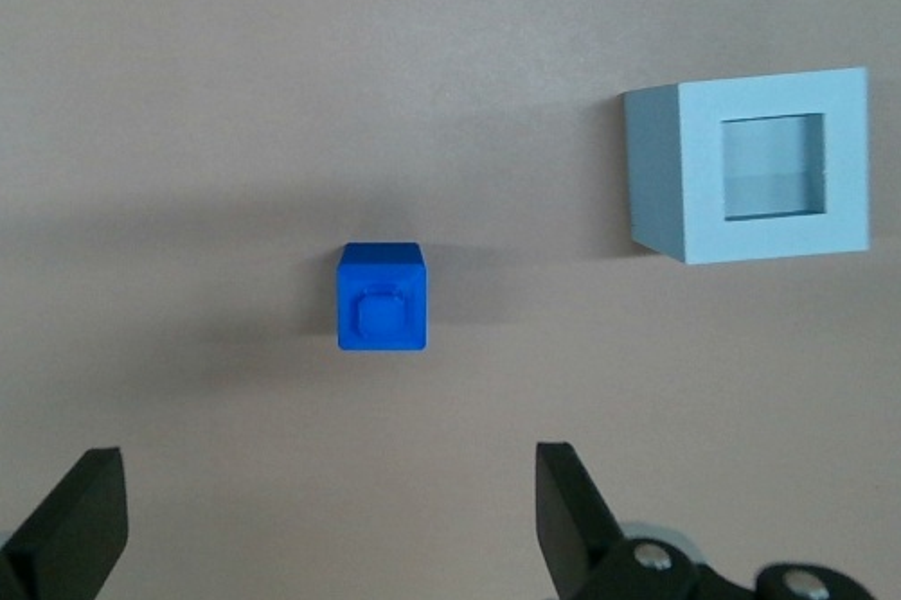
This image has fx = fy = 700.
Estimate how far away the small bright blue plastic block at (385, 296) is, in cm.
35.8
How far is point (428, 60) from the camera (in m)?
0.411
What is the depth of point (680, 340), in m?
0.428
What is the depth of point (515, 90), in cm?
41.2
